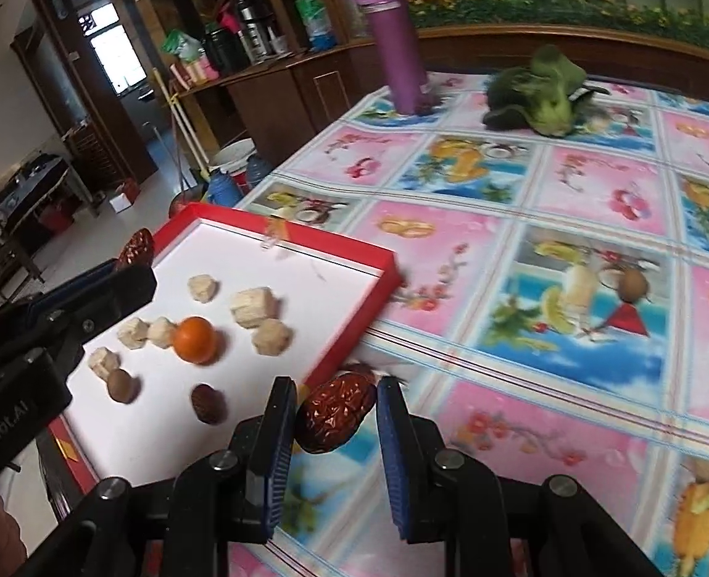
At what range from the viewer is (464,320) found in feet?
0.763

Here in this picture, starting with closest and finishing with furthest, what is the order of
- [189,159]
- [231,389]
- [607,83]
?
[231,389]
[607,83]
[189,159]

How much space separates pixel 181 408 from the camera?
22.9 cm

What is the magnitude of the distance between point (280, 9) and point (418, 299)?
1505 millimetres

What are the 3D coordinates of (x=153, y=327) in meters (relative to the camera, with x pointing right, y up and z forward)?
(-0.157, -0.031, 0.268)

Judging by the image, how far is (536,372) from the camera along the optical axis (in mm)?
193

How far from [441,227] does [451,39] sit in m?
1.077

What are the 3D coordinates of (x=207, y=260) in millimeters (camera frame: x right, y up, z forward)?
(-140, 27, 341)

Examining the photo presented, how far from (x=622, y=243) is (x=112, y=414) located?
1.337 ft

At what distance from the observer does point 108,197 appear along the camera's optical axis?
3.143 meters

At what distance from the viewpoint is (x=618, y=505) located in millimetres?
127

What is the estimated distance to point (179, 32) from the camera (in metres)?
1.407

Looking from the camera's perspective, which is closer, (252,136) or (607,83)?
(607,83)

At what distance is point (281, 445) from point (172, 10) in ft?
7.221

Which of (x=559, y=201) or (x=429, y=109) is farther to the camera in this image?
(x=429, y=109)

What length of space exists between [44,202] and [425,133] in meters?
4.121

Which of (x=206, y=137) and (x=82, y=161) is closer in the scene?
(x=206, y=137)

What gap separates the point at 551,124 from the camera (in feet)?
1.111

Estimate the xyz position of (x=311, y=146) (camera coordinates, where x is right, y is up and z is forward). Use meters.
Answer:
(-0.053, 0.182, 0.462)

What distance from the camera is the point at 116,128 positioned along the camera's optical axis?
2.756 meters

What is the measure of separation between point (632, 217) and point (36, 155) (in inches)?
204.81

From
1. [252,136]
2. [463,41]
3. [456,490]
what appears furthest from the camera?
[252,136]

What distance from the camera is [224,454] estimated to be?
3.05 inches
